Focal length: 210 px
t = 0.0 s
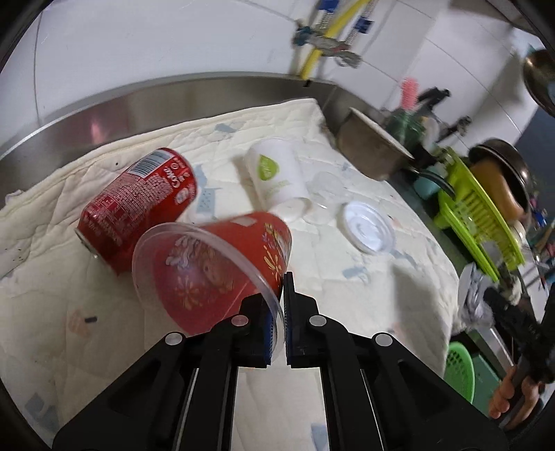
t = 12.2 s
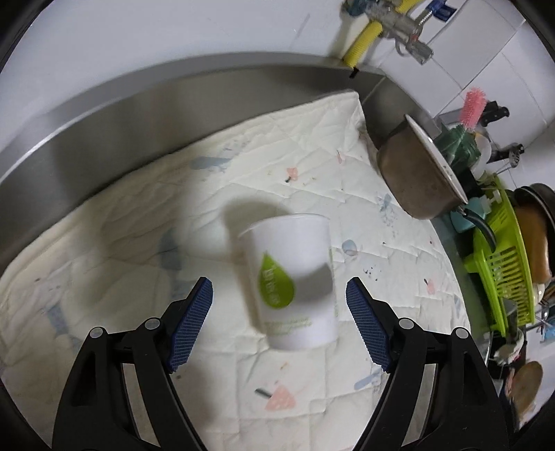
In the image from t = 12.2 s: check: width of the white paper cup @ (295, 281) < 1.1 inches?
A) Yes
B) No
B)
